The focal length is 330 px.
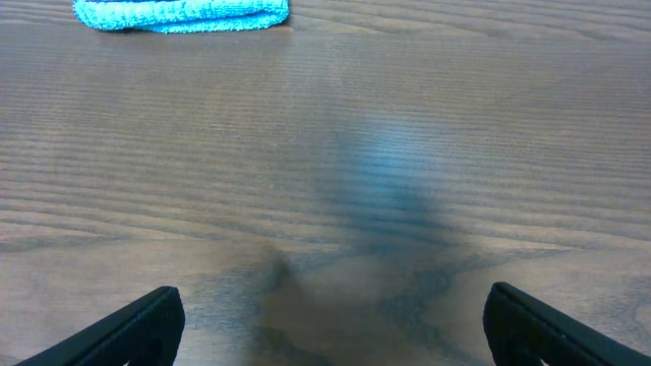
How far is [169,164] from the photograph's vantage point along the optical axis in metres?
0.208

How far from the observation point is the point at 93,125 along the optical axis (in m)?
0.222

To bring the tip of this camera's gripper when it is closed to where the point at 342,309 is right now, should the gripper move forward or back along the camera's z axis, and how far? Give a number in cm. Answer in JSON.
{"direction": "forward", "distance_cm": 7.3}

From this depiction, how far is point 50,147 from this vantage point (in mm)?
213

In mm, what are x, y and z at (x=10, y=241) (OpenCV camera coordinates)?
(-178, 32, 183)

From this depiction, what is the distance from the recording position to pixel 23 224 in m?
0.188

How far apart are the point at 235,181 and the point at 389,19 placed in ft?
0.621

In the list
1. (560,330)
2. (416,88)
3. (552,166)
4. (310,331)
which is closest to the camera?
(560,330)

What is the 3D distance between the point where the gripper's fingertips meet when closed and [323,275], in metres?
0.082

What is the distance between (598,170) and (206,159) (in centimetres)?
24.9

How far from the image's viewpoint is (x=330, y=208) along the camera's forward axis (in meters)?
0.194

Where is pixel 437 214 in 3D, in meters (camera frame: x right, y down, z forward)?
(0.064, 0.018, 0.193)

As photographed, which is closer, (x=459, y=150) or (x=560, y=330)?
(x=560, y=330)

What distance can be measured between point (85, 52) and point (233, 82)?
0.409 ft

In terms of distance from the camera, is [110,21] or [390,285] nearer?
[390,285]

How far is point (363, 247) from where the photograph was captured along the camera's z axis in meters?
0.183

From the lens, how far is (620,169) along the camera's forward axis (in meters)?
0.208

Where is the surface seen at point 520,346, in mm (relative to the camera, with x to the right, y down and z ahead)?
(43, 37, 74)

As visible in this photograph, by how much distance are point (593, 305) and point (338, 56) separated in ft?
0.737

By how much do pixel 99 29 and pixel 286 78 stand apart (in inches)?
6.54

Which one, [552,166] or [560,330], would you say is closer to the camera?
[560,330]

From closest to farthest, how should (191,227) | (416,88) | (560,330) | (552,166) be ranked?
1. (560,330)
2. (191,227)
3. (552,166)
4. (416,88)

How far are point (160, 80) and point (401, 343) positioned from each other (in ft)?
0.775

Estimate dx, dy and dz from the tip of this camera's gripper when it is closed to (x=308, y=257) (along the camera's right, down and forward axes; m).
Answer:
(-0.010, 0.007, 0.085)

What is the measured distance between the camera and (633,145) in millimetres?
217

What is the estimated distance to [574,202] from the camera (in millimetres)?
197

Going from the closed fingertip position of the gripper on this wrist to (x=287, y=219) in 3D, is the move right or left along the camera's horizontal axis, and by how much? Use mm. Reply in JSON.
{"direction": "left", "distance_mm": 22}
